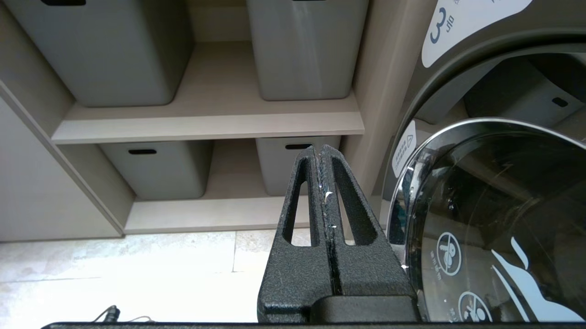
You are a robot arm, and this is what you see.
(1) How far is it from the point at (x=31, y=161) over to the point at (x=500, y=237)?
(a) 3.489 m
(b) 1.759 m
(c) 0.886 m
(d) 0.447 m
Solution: c
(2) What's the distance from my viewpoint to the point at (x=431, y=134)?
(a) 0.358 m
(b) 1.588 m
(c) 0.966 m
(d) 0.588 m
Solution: a
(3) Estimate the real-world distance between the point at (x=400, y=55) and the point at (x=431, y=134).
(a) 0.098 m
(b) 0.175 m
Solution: b
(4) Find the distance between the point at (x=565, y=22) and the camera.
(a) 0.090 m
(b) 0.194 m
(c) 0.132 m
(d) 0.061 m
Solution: b
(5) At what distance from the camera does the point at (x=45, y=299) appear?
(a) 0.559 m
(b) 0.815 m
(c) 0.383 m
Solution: b
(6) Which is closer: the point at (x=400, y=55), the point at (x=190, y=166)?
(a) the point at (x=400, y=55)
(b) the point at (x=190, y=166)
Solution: a
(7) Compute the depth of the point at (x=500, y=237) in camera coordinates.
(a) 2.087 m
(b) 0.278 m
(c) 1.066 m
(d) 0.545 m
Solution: b
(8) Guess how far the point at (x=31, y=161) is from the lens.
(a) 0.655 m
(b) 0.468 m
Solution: a
